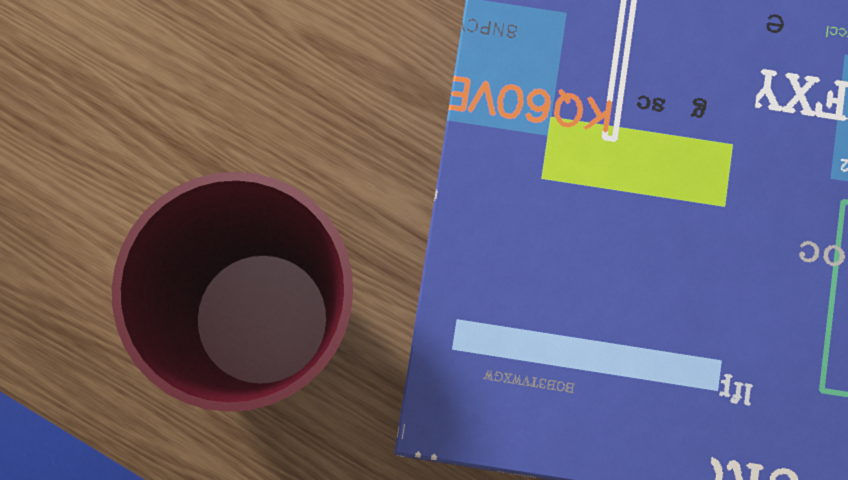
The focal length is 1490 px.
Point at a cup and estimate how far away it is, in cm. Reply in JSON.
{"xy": [232, 291], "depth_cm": 58.5}
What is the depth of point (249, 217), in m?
0.539
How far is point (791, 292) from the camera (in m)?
0.534
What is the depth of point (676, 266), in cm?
53.5
